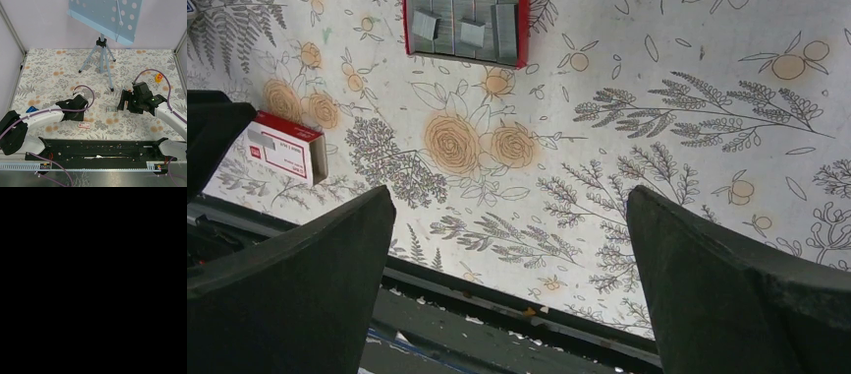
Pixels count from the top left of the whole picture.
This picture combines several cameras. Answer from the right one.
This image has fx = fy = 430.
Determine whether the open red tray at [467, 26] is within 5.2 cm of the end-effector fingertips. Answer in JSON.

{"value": false}

